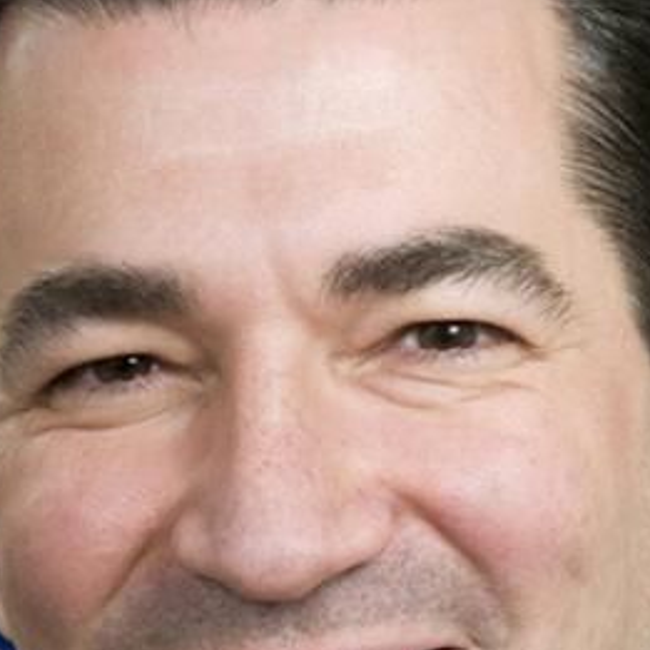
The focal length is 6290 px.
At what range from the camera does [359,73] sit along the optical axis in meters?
3.48

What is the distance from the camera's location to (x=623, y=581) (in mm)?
3617

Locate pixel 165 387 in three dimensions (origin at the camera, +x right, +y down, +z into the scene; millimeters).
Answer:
(-90, 35, 3549)

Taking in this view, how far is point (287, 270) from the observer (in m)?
3.42

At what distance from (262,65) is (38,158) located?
8.2 inches

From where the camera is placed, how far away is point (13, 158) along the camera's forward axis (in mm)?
3691

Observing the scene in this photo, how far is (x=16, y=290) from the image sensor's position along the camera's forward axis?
12.1 feet

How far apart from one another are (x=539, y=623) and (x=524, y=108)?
0.97 ft

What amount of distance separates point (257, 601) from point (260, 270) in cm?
19

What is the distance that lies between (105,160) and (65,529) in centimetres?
22

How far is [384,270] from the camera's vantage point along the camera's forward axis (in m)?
3.44

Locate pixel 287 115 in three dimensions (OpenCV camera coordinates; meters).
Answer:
(-0.02, -0.11, 3.44)

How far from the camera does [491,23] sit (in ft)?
11.8

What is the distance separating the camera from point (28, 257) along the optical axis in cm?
364

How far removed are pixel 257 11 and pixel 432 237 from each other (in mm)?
169

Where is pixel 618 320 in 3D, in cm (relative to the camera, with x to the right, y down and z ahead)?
(17, 0, 370)

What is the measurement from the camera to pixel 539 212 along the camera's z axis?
3.60 metres

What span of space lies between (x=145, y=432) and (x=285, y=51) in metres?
0.23
